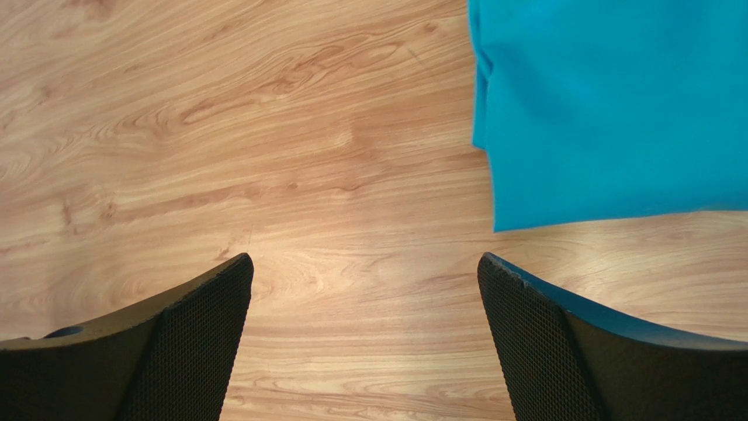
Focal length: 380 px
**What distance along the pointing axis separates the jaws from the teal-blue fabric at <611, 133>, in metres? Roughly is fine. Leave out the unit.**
0.10

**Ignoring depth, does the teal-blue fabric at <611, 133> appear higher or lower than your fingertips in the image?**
higher

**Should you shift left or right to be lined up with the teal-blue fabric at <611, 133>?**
right

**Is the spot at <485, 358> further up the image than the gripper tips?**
no

